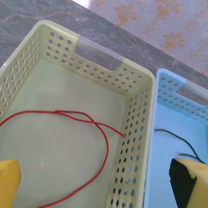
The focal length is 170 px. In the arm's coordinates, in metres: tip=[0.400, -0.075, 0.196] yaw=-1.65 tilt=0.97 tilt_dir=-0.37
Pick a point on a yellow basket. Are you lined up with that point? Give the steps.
Yellow basket: pixel (59, 43)
Going straight down, the gripper lands at: (47, 179)
Error right in the picture ≈ -0.011 m, ignoring height (the point only appears right of the landing spot because of the viewpoint)
Error up in the picture ≈ 0.203 m
Picture right, in the arm's axes = (cos(yaw), sin(yaw)) = (cos(-1.65), sin(-1.65)) = (-0.079, -0.997)
Picture up, in the arm's axes = (-sin(yaw), cos(yaw)) = (0.997, -0.079)
Move = error right × picture right + error up × picture up = -0.011 × (-0.079, -0.997) + 0.203 × (0.997, -0.079) = (0.203, -0.005) m
Goal = tip + move = (0.400, -0.075) + (0.203, -0.005) = (0.603, -0.080) m
Length of the move = √(0.203² + (-0.005)²) = 0.203 m
Lined up (within 0.02 m)? 0.203 ≥ 0.02, so no
